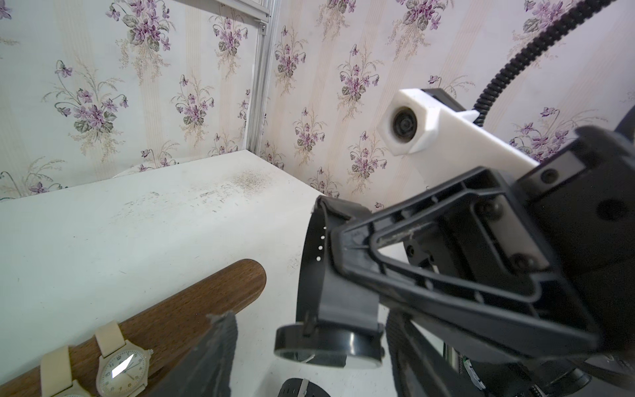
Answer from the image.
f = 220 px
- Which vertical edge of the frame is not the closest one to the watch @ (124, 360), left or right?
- right
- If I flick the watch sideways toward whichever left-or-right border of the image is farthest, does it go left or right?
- right
